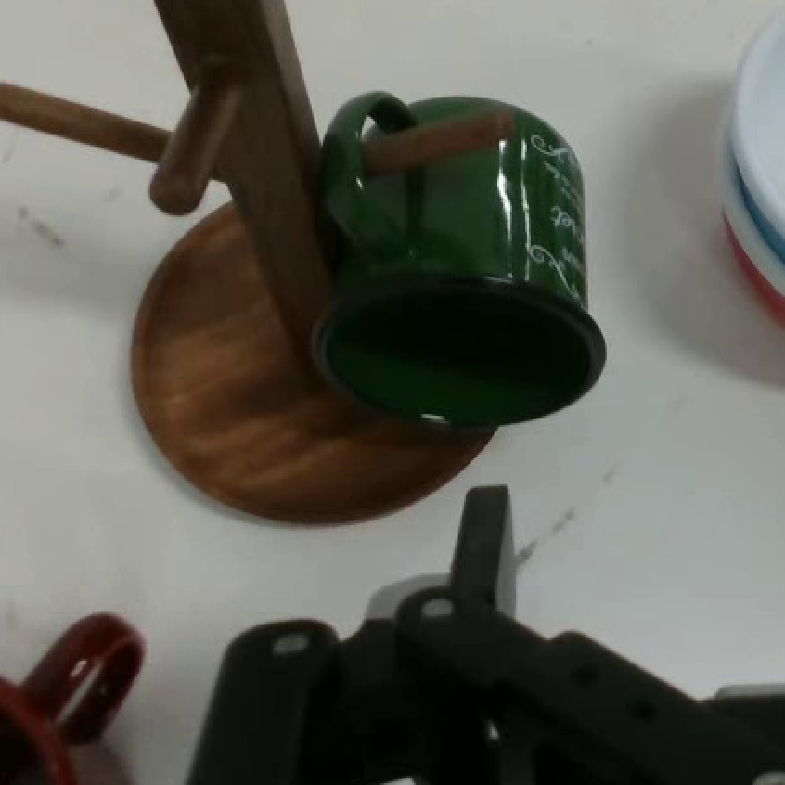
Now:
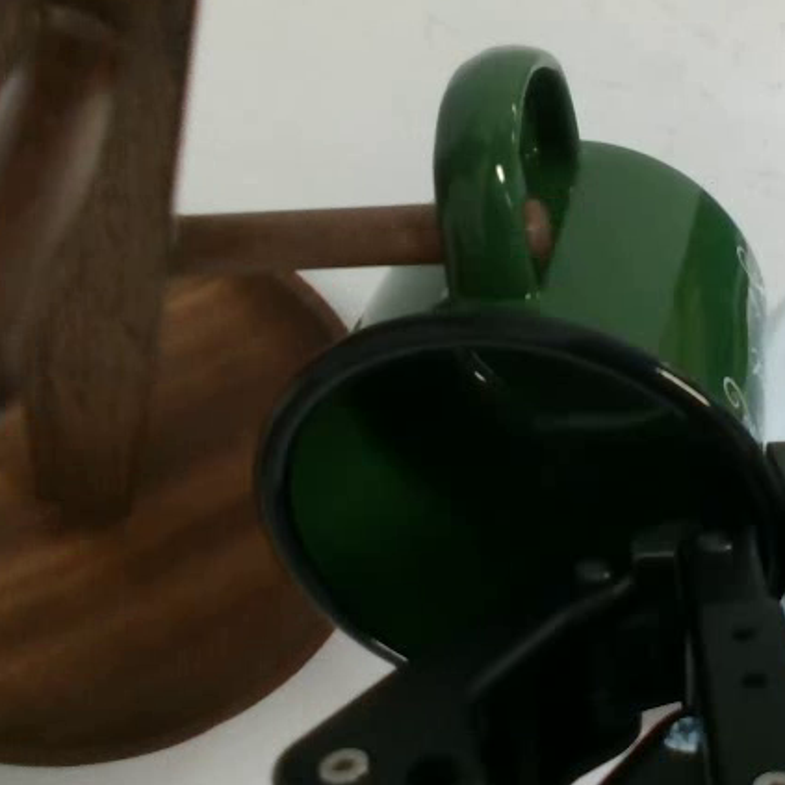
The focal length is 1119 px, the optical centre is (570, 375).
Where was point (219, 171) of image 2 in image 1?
hidden
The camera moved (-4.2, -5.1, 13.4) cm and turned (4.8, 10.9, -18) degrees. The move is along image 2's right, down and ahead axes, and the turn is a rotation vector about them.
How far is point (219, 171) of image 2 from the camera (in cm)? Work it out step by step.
In image 1: hidden, so can't triangulate
Depth by eye ≈ 33.7 cm
